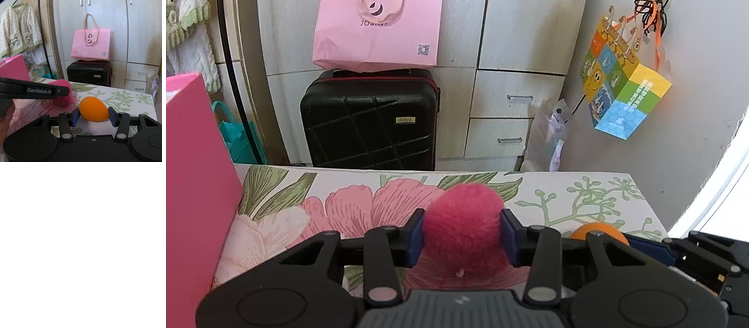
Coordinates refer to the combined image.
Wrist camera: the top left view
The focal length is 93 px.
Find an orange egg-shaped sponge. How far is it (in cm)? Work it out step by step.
Location: (93, 110)
Edge pixels: (79, 109), (107, 109)
Size in pixels = 107 - 79 = 28 px
Actual size: about 4.3 cm
Depth = focal length * actual size / size in pixels = 93 * 4.3 / 28 = 14.3 cm
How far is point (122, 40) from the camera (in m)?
0.690
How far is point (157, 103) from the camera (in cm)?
72.5
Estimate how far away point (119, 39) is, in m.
0.695
